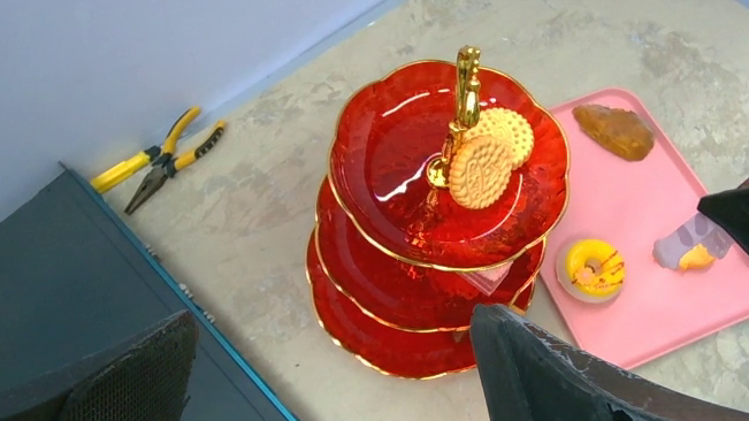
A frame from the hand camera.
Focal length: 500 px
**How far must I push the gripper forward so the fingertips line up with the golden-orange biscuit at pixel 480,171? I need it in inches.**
6.3 inches or so.

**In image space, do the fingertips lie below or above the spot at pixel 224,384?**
In the 2D image, the fingertips are above the spot at pixel 224,384.

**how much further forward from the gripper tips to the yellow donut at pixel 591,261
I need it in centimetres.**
24.9 centimetres in the pointing direction.

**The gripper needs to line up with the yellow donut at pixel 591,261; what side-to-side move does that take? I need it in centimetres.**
From here, 24.6 centimetres to the right.

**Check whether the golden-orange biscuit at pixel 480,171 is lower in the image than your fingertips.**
No.

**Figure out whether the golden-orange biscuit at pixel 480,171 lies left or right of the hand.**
Right!

